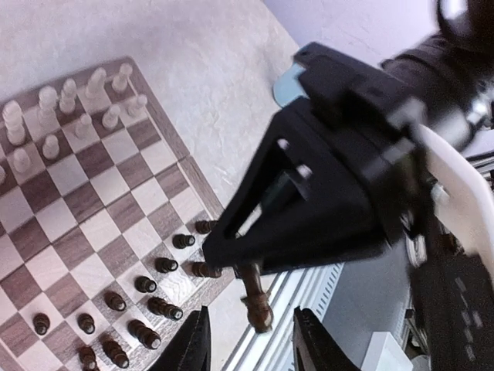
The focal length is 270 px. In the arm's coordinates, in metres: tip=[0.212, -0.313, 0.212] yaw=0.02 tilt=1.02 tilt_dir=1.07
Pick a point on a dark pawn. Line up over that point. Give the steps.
Dark pawn: at (144, 285)
Spot straight below the gripper: (133, 298)
Gap right in the picture: about 0.004 m
Gap up in the picture: about 0.013 m
Picture right, in the arm's axes = (cos(yaw), sin(yaw)) = (cos(0.02), sin(0.02)) = (1.000, 0.020)
Picture up, in the arm's axes = (-sin(yaw), cos(yaw)) = (-0.020, 1.000)
Move = gap right * picture right + gap up * picture up = 0.004 * (1.000, 0.020) + 0.013 * (-0.020, 1.000) = (0.004, 0.013) m
New position = tip + move = (0.212, -0.313) + (0.004, 0.013) = (0.216, -0.300) m
Length of the move = sqrt(0.004^2 + 0.013^2) = 0.014 m
Lined up before moving (within 0.02 m)? 0.014 < 0.02, so yes
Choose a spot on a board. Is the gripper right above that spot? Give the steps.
Board: at (89, 216)
Spot straight below the gripper: (133, 298)
Gap right in the picture: about -0.048 m
Gap up in the picture: about 0.069 m
Picture right, in the arm's axes = (cos(yaw), sin(yaw)) = (cos(0.02), sin(0.02)) = (1.000, 0.020)
Picture up, in the arm's axes = (-sin(yaw), cos(yaw)) = (-0.020, 1.000)
Move = gap right * picture right + gap up * picture up = -0.048 * (1.000, 0.020) + 0.069 * (-0.020, 1.000) = (-0.049, 0.068) m
New position = tip + move = (0.212, -0.313) + (-0.049, 0.068) = (0.163, -0.245) m
Length of the move = sqrt((-0.049)^2 + 0.068^2) = 0.084 m
Lined up (within 0.02 m)? 0.084 >= 0.02, so no
